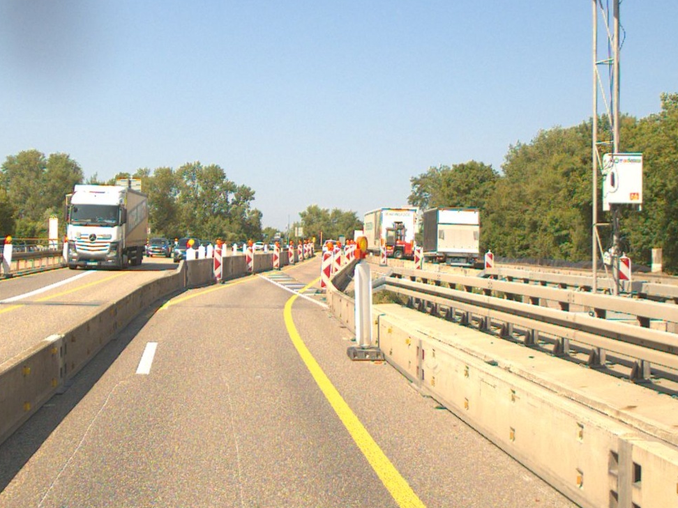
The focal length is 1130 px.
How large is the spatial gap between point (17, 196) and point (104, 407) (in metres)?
60.1

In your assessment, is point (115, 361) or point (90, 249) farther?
point (90, 249)

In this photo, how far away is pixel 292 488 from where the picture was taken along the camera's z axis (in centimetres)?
700

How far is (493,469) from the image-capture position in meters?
7.85

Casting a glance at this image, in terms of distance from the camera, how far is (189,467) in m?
7.55

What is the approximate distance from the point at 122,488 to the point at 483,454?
278 cm

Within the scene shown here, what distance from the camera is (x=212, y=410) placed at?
10.0 meters

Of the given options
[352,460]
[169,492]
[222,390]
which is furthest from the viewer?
[222,390]

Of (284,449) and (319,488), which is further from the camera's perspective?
(284,449)

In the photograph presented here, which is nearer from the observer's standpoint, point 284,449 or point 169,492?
point 169,492

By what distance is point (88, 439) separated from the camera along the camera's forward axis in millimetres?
8402

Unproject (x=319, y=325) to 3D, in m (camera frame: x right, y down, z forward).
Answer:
(-0.35, 1.21, 20.28)

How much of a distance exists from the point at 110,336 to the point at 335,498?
394 inches

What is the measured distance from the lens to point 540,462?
7683mm

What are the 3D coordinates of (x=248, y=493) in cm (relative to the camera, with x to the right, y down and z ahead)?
(-55, 139, 687)

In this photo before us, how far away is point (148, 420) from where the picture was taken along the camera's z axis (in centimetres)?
933

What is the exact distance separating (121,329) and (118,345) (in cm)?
243

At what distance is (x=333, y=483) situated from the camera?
23.4ft

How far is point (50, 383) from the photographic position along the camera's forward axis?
1021 centimetres

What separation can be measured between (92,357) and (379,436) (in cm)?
577

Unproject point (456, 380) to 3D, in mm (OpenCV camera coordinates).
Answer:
(1054, 1094, 10355)

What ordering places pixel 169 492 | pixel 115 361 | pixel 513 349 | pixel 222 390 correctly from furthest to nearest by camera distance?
pixel 513 349, pixel 115 361, pixel 222 390, pixel 169 492

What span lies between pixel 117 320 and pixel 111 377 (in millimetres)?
4991
